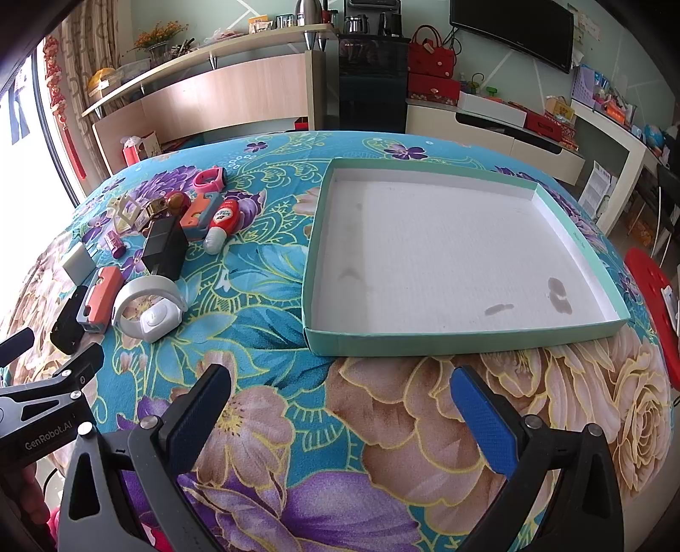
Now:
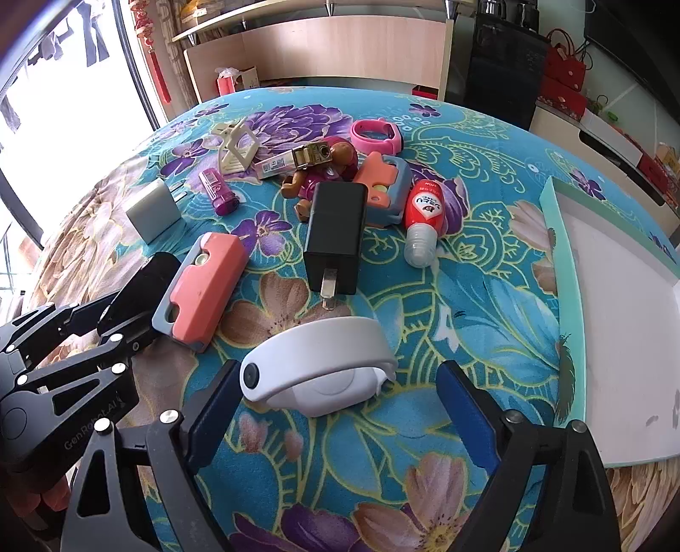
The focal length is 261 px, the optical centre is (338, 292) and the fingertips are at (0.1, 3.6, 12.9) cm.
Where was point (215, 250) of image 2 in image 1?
[106, 275]
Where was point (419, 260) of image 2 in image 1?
[210, 248]
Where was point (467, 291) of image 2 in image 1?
[243, 257]
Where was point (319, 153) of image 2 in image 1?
[159, 205]
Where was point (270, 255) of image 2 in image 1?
[140, 272]
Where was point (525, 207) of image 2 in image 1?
[315, 191]
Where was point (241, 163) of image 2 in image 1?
[128, 224]
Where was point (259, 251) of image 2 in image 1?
[134, 271]
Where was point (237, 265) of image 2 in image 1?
[119, 279]
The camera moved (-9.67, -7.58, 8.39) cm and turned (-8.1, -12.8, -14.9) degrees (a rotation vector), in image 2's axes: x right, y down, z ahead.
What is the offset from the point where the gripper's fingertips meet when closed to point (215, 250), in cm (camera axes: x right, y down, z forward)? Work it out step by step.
Match in image 1: (106, 275)
Lens distortion: too large to triangulate
Depth by eye: about 13.9 cm
Right of the camera: about -7.2 cm
Down from the camera: about -2.4 cm
Offset = (right, down, depth) - fingertips = (-7.2, -2.4, 13.9) - (0.1, 3.6, 12.9) = (-7.3, -6.0, 1.0) cm
Between the fingers? no
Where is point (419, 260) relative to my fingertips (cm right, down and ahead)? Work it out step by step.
Match in image 1: (210, 248)
Lens distortion: too large to triangulate
Depth by eye: about 14.3 cm
Right of the camera: about 4.6 cm
Down from the camera: about -1.8 cm
Offset = (right, down, depth) - fingertips = (4.6, -1.8, 14.3) - (0.1, 3.6, 12.9) = (4.5, -5.4, 1.4) cm
Between the fingers? no
